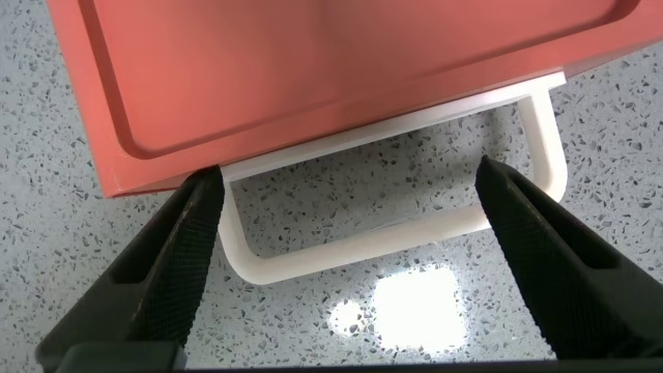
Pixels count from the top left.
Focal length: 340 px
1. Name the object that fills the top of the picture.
A red box-like object
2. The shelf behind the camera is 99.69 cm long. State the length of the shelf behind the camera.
99.69 cm
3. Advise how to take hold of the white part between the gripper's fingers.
Grip the bar and pull gently
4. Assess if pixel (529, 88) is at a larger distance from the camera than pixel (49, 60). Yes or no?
no
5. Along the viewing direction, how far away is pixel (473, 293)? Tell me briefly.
That's 18.2 cm.
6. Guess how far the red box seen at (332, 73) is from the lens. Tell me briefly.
I'd say 10.6 cm.
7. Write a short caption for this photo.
Gripper reaching toward a white handle
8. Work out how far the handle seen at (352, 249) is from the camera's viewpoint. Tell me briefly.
Close to 14.3 cm.
